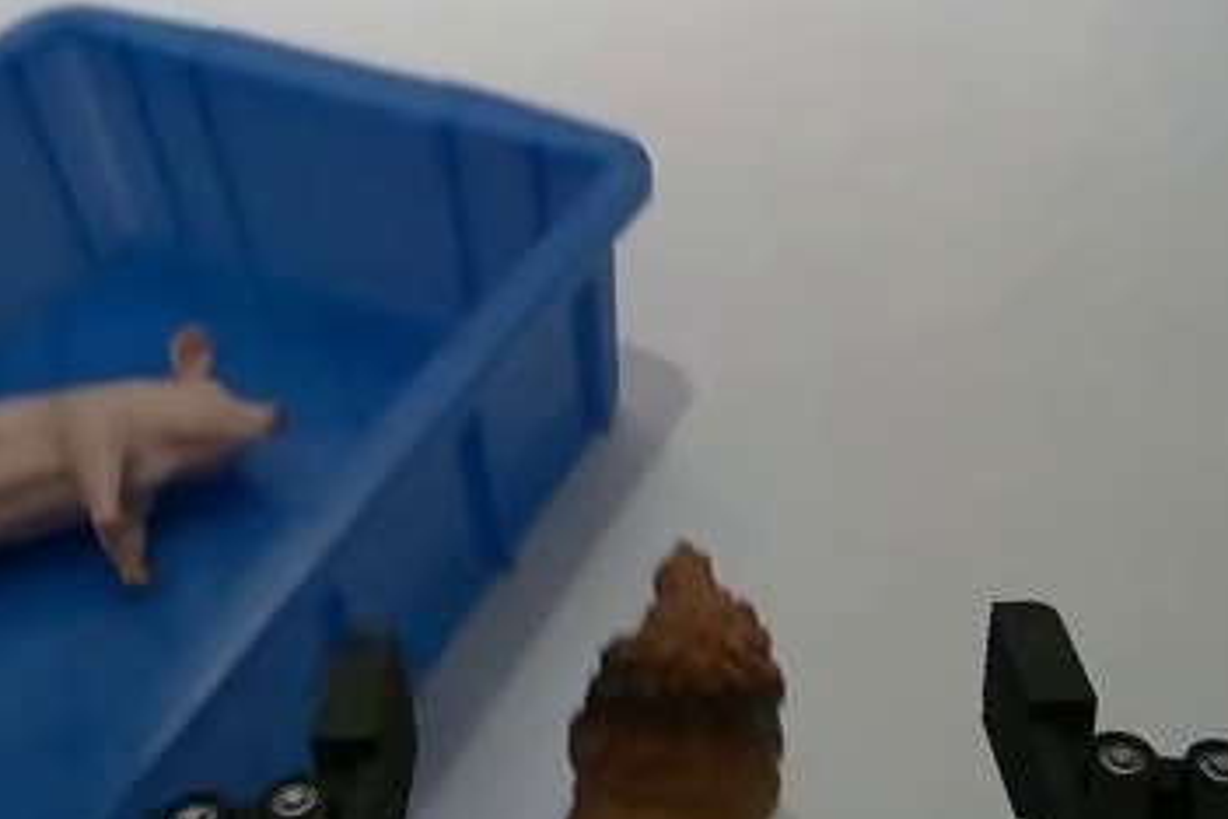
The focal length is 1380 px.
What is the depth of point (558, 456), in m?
0.319
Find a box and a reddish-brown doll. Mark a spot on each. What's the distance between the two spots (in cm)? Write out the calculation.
Box: at (554, 197), depth ≈ 31.7 cm
Reddish-brown doll: at (673, 789), depth ≈ 20.3 cm
Offset in the image plane ≈ 10.0 cm
Depth offset = 31.7 - 20.3 = 11.4 cm
Straight-line distance = √(offset in the image plane² + depth offset²) = √(10.0² + 11.4²) = 15.2 cm
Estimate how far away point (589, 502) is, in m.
0.321
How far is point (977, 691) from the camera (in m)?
0.281
